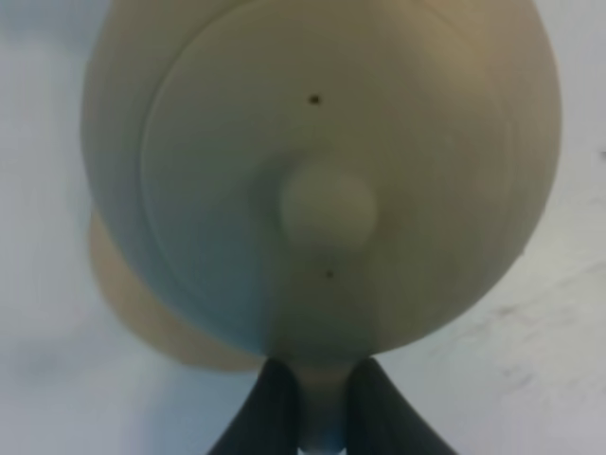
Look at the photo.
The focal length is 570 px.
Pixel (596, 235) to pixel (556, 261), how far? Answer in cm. roughly 1.9 centimeters
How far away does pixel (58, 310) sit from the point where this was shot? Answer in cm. roughly 30.2 centimeters
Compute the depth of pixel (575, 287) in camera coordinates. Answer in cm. roughly 25.2 centimeters
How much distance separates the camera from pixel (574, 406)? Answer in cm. roughly 26.9 centimeters
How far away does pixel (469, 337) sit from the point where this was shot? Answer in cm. roughly 26.6 centimeters
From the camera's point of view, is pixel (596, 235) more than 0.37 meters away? no
